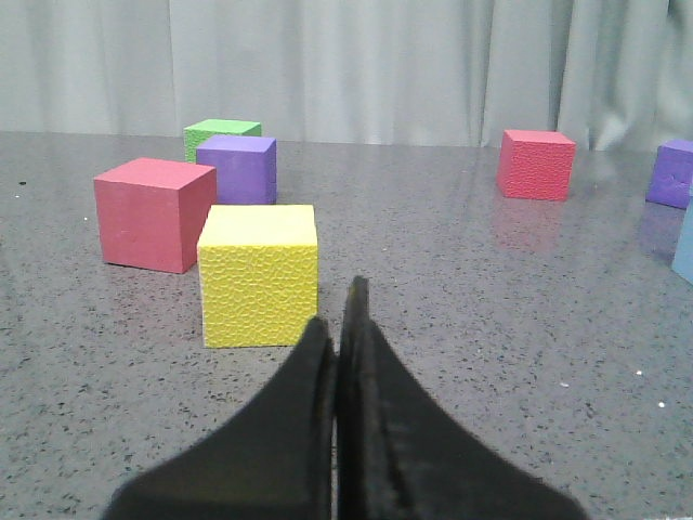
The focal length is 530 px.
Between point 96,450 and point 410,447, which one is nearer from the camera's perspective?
point 410,447

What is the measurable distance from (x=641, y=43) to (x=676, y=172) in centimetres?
29.4

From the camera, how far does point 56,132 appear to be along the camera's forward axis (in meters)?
0.76

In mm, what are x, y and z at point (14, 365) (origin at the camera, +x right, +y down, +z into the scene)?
(-163, 64, 263)

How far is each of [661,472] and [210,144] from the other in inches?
15.28

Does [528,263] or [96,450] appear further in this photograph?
[528,263]

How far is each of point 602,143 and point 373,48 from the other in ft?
1.21

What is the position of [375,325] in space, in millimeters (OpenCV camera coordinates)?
(6, 18, 106)

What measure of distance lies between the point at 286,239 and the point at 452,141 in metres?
0.56

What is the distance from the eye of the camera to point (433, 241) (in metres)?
0.43

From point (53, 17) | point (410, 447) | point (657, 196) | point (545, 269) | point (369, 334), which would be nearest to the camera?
point (410, 447)

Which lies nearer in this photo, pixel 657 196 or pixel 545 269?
pixel 545 269

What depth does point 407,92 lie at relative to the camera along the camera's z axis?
750mm

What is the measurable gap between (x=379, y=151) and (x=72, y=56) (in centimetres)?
44.0

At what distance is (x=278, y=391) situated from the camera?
0.08m

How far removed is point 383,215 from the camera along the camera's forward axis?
49.0cm

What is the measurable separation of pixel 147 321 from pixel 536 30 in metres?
0.64

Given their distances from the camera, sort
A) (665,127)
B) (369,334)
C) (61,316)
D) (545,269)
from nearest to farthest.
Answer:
(369,334)
(61,316)
(545,269)
(665,127)

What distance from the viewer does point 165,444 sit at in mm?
218

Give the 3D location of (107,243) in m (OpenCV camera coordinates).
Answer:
(-0.163, 0.005, 0.363)

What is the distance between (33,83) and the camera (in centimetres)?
74.3

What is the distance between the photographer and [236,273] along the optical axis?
0.27m

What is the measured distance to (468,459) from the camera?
6.4 cm
